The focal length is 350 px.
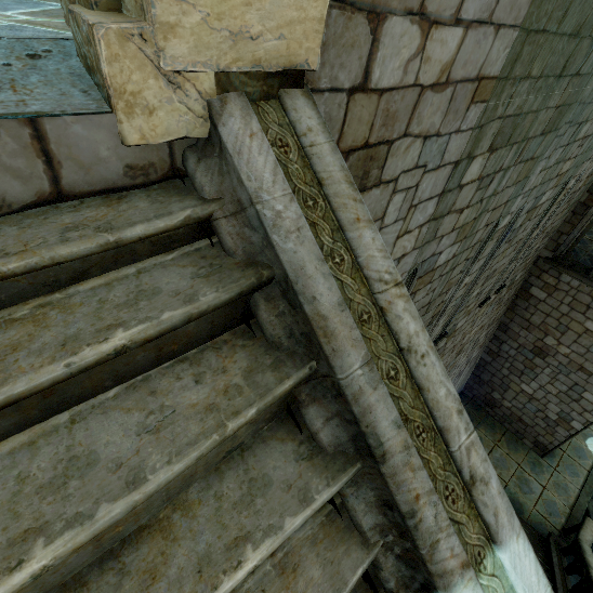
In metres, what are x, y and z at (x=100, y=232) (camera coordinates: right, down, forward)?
(-0.68, -0.22, 1.18)

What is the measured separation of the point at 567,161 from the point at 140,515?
25.7 ft

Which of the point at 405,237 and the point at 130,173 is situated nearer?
the point at 130,173

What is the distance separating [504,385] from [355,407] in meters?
15.7

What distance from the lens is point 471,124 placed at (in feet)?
9.50

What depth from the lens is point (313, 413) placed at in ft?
4.66

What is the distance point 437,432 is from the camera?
1542mm

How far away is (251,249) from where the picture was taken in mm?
1410

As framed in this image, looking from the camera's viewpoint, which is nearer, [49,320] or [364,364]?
[49,320]

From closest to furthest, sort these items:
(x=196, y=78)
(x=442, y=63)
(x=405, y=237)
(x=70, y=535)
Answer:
(x=70, y=535), (x=196, y=78), (x=442, y=63), (x=405, y=237)

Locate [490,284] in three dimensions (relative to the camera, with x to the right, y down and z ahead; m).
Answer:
(4.82, -0.33, 8.65)

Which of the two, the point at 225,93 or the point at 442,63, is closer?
the point at 225,93

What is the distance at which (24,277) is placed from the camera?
1.10 m

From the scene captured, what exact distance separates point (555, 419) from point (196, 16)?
1666 cm

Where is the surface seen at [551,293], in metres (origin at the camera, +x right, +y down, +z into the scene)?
(8.46, -0.12, 11.63)

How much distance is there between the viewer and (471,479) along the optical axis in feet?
5.03

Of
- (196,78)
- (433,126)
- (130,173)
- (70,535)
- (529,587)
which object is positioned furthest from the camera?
(433,126)

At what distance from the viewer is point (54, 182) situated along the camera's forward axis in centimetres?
116

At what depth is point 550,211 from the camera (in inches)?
312

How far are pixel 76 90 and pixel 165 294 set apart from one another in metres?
0.81

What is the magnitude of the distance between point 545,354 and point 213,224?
14.7 m

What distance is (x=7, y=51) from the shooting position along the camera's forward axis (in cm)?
123

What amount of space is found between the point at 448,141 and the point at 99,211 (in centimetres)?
270
